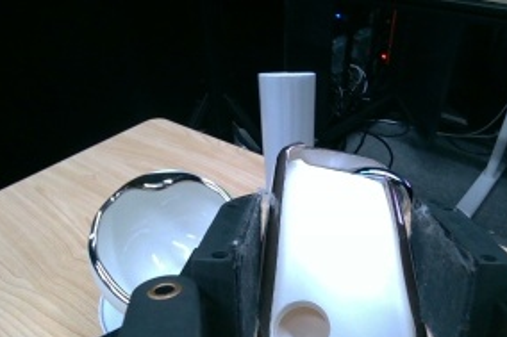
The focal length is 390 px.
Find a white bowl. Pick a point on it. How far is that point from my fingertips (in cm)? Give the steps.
Where the fingertips would meet: pixel (335, 236), depth ~ 11.2 cm
White bowl: pixel (150, 221), depth ~ 35.5 cm
Ahead = object depth - fingertip depth = 35.5 - 11.2 = 24.3 cm
Right of the fingertips ~ -15.0 cm
Down from the fingertips ~ 0.1 cm
Straight-line distance = sqrt(ahead**2 + right**2 + down**2) = sqrt(24.3**2 + (-15.0)**2 + 0.1**2) = 28.6 cm
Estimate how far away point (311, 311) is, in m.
0.080
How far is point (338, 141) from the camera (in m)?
1.845
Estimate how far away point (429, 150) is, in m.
1.857
